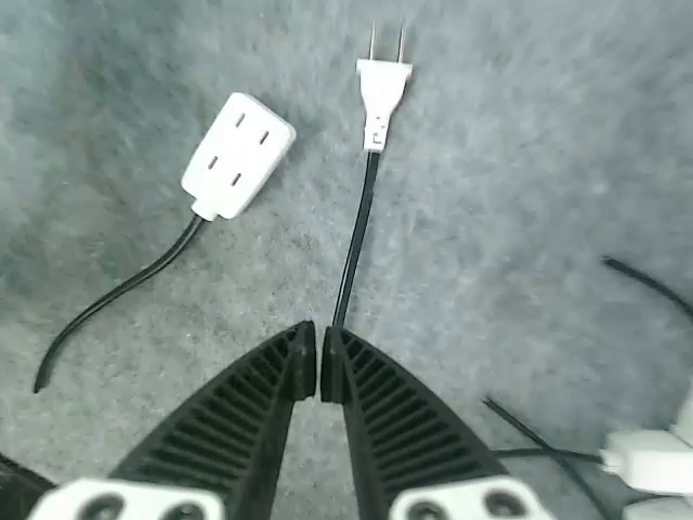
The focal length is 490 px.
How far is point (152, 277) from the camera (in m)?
0.244
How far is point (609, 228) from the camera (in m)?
0.241
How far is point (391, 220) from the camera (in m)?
0.239
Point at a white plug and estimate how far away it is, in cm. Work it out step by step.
Location: (246, 141)
Opposite edges: (198, 214), (268, 109)
Size in pixels = sqrt((268 - 198)^2 + (214 - 109)^2) = 126 px
Actual size: about 5.6 cm
Distance = focal length * actual size / size in pixels = 490 * 5.6 / 126 = 21.8 cm
